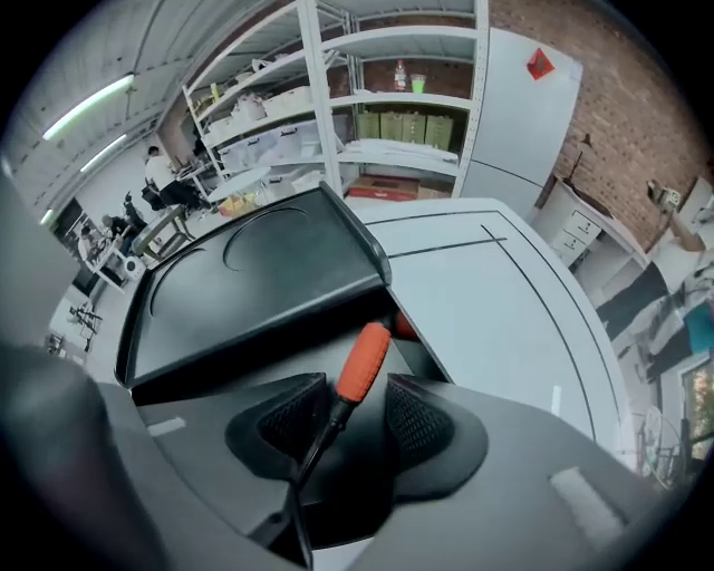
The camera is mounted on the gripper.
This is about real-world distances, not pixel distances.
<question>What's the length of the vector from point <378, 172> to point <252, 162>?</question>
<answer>1.38 meters.</answer>
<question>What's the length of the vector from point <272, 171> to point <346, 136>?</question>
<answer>0.85 meters.</answer>
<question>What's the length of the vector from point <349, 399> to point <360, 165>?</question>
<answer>2.13 meters.</answer>
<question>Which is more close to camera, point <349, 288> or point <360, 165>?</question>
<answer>Point <349, 288>.</answer>
